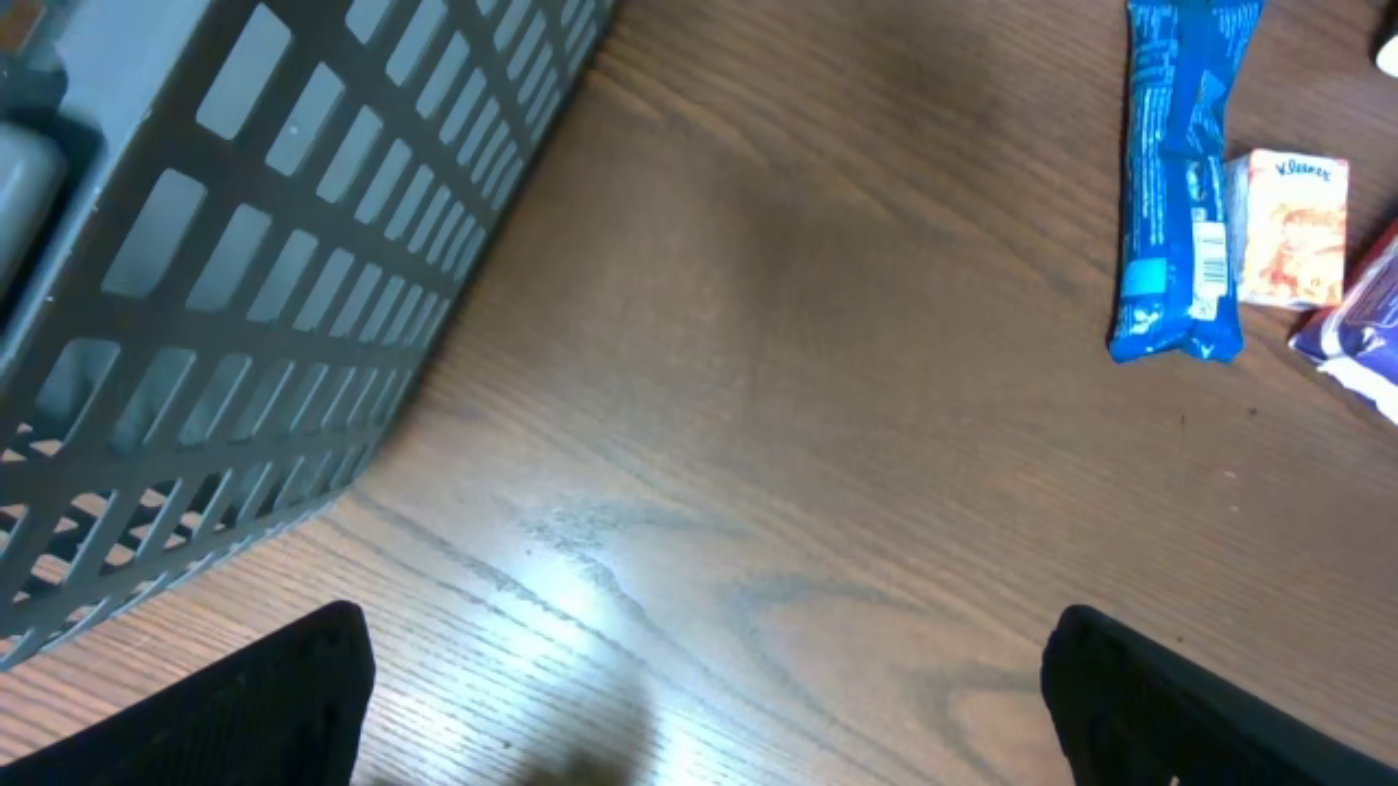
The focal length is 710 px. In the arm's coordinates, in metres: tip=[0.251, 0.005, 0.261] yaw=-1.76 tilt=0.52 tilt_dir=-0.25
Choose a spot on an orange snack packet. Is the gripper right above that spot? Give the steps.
Orange snack packet: at (1289, 188)
Where the gripper would land: (682, 494)
Gap right in the picture ≈ 0.303 m
Gap up in the picture ≈ 0.156 m
Picture right, in the arm's axes = (cos(yaw), sin(yaw)) = (cos(-1.76), sin(-1.76)) = (-0.188, -0.982)
Picture up, in the arm's axes = (-sin(yaw), cos(yaw)) = (0.982, -0.188)
Move = gap right × picture right + gap up × picture up = 0.303 × (-0.188, -0.982) + 0.156 × (0.982, -0.188) = (0.096, -0.327) m
New position = tip + move = (0.251, 0.005) + (0.096, -0.327) = (0.347, -0.322) m
Length of the move = √(0.096² + (-0.327)²) = 0.341 m
Lined up (within 0.02 m)? 0.341 ≥ 0.02, so no
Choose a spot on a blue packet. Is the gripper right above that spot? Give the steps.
Blue packet: at (1191, 33)
Where the gripper would land: (682, 494)
Gap right in the picture ≈ 0.257 m
Gap up in the picture ≈ 0.237 m
Picture right, in the arm's axes = (cos(yaw), sin(yaw)) = (cos(-1.76), sin(-1.76)) = (-0.188, -0.982)
Picture up, in the arm's axes = (-sin(yaw), cos(yaw)) = (0.982, -0.188)
Move = gap right × picture right + gap up × picture up = 0.257 × (-0.188, -0.982) + 0.237 × (0.982, -0.188) = (0.184, -0.297) m
New position = tip + move = (0.251, 0.005) + (0.184, -0.297) = (0.435, -0.292) m
Length of the move = √(0.184² + (-0.297)²) = 0.349 m
Lined up (within 0.02 m)? 0.349 ≥ 0.02, so no
